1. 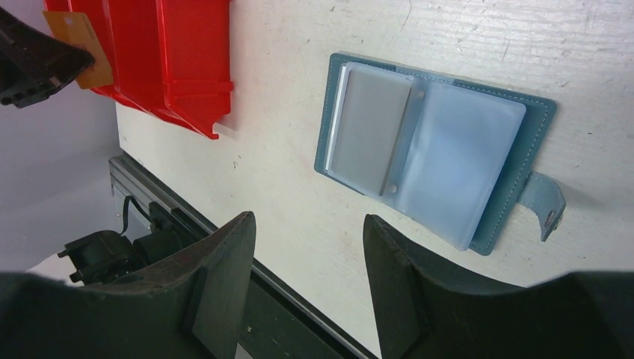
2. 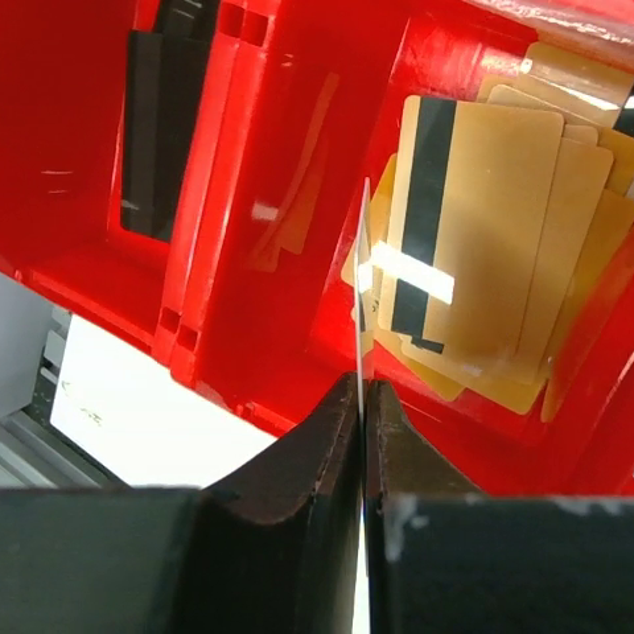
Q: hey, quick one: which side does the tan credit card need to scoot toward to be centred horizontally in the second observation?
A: left
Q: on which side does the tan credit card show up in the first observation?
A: left
